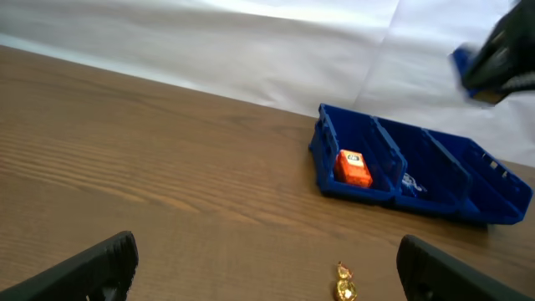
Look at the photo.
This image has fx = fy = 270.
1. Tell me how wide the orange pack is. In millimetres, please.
A grasp on the orange pack requires a jaw opening of about 47 millimetres.
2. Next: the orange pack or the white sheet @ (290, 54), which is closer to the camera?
The nearer to the camera, of the orange pack and the white sheet, is the orange pack.
